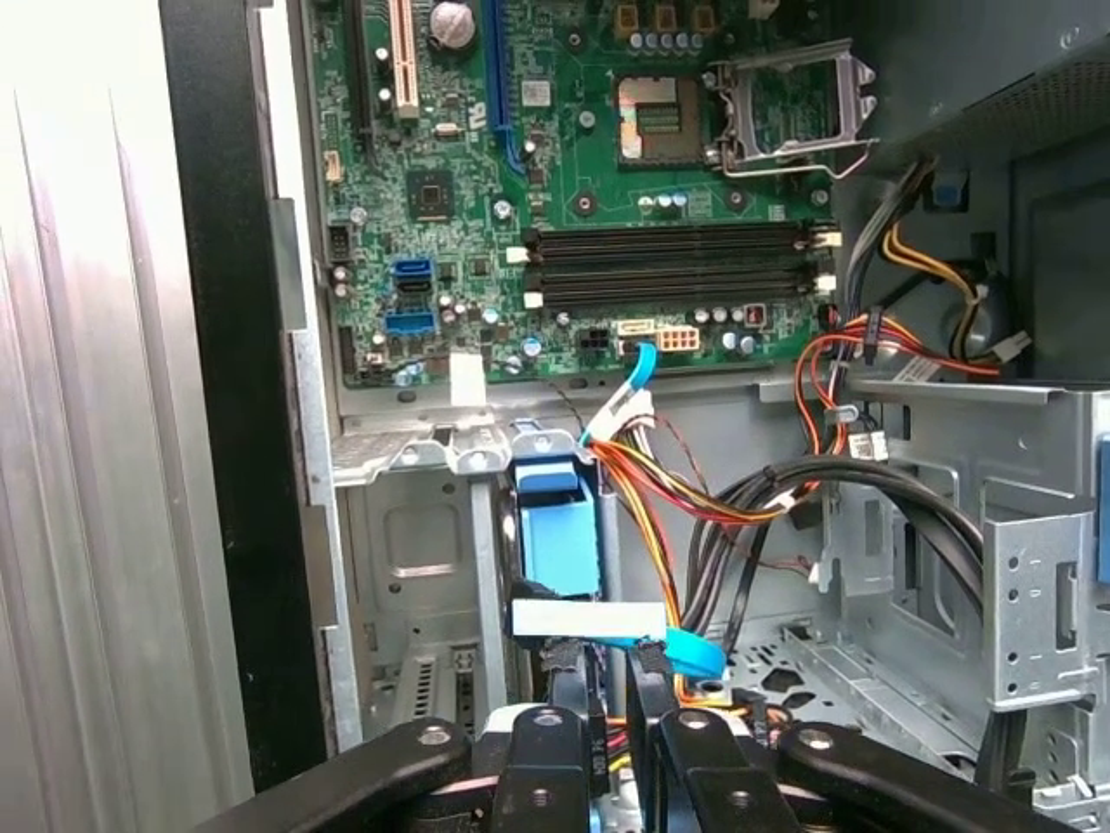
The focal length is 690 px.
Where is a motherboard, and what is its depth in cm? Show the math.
Pixel: (568, 183)
Endpoints: (325, 193), (829, 193)
Apparent size = 829 - 325 = 504 px
True size ~ 24.8 cm
Distance from the camera = focal length * true size / apparent size = 690 * 24.8 / 504 = 34.0 cm
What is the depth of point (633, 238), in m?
0.331
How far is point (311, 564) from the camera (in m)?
0.176
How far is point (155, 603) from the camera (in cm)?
34.1
